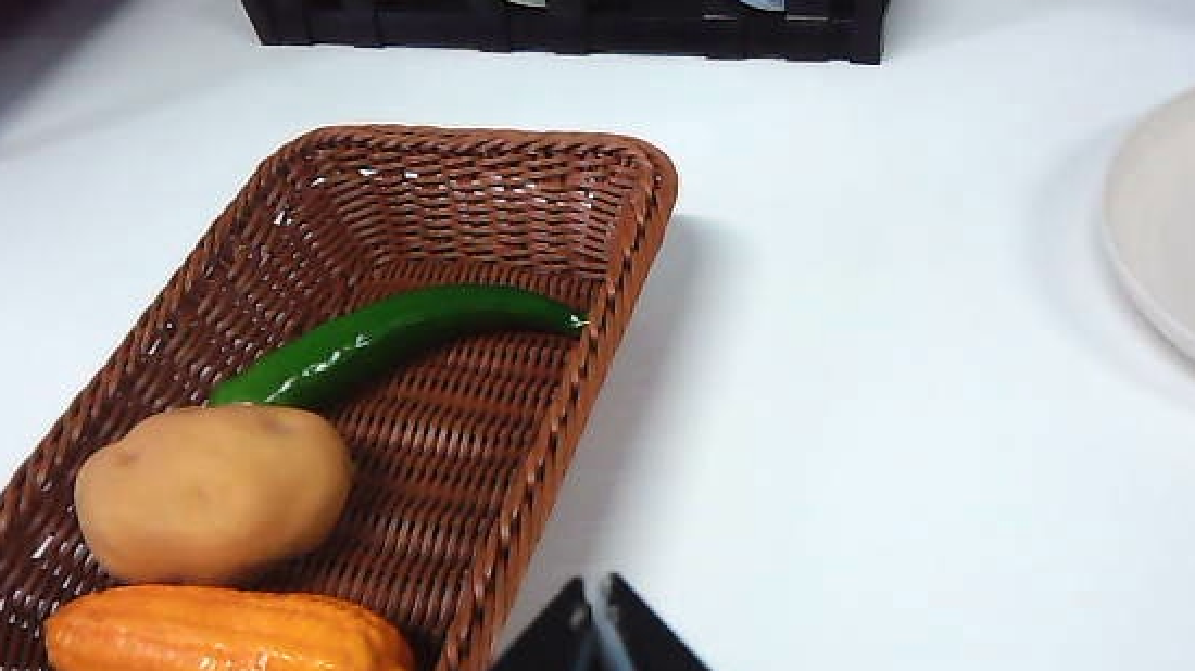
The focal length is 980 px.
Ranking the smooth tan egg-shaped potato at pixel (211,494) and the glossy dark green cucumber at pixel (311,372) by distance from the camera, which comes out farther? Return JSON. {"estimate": "glossy dark green cucumber"}
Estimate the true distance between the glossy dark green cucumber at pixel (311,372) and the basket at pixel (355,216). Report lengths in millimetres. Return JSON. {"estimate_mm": 111}
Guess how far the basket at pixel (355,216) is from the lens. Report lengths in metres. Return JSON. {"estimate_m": 0.47}
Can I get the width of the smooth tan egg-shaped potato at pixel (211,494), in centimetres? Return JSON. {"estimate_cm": 6}
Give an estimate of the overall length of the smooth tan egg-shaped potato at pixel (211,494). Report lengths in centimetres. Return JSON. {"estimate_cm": 9}
